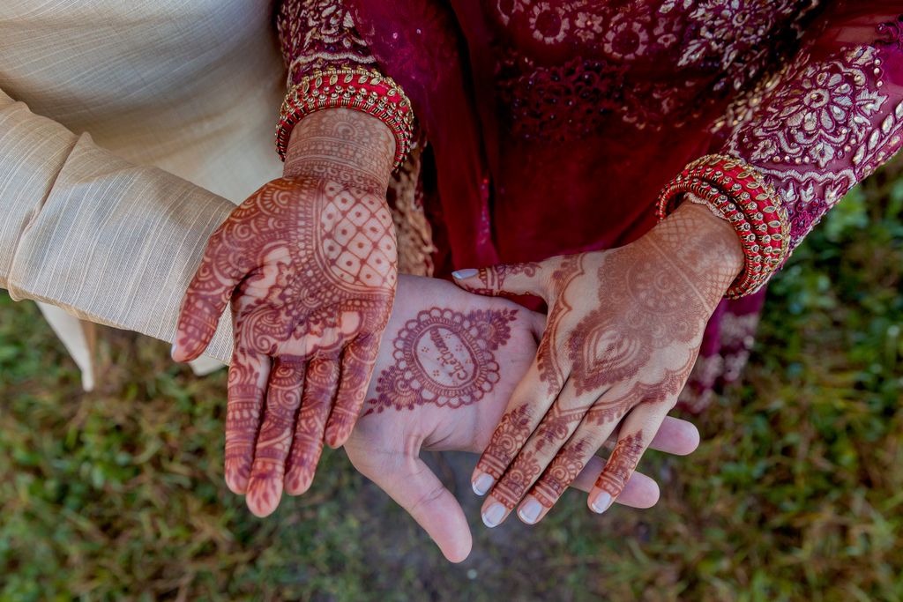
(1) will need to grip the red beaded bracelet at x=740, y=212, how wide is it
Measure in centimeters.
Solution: 6.8
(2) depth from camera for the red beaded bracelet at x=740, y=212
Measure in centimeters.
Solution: 43.6
